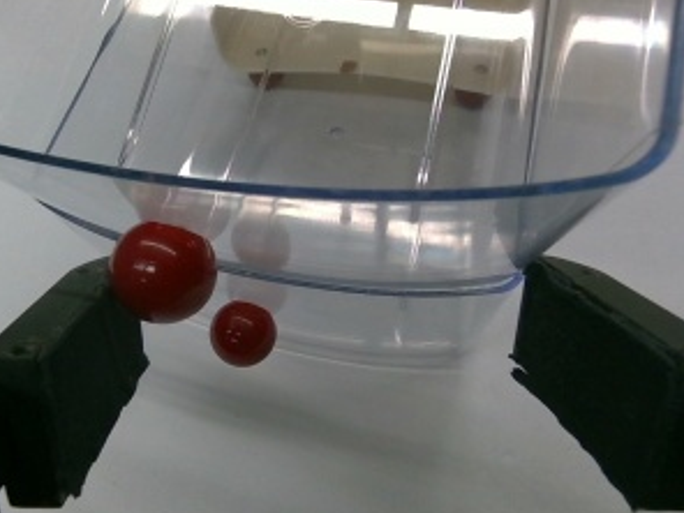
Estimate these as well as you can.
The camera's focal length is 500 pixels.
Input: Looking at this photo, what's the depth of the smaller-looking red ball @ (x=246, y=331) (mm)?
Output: 126 mm.
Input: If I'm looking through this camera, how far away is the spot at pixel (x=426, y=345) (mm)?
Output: 164 mm.
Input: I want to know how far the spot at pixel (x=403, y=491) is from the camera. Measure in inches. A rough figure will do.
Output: 6 in.
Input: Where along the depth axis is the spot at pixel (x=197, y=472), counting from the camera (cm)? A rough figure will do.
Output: 14 cm.
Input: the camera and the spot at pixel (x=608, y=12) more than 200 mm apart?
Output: Yes.
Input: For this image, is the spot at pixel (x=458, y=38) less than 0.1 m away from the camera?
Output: No.
